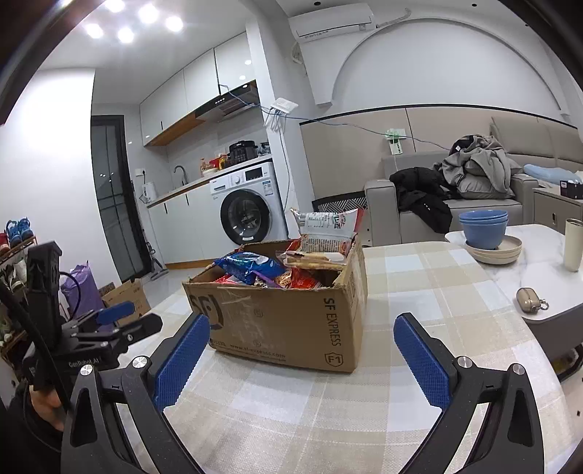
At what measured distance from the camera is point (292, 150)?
6.540 ft

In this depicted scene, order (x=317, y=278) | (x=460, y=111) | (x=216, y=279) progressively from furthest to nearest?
(x=460, y=111) → (x=216, y=279) → (x=317, y=278)

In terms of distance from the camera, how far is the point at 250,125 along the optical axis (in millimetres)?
2462

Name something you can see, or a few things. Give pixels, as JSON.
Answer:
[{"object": "small beige case", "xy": [528, 301]}, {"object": "cream tumbler", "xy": [574, 244]}]

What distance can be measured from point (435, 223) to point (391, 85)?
6.737 feet

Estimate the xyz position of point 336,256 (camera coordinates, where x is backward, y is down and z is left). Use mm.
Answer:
(-238, 4, -37)

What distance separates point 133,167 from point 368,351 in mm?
3487

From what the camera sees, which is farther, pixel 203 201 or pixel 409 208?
pixel 203 201

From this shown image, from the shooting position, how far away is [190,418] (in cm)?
18.3

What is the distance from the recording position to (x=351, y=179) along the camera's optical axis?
2526 mm

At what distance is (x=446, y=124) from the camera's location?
1924 millimetres

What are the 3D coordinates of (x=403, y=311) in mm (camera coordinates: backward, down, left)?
(-302, 87, -152)

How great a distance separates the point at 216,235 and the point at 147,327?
2482 millimetres

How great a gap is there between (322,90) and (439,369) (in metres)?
3.089

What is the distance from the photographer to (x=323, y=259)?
0.239 metres

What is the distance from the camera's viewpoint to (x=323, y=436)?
0.151 metres

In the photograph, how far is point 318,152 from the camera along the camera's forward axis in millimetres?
2563

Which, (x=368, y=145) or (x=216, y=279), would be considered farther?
(x=368, y=145)
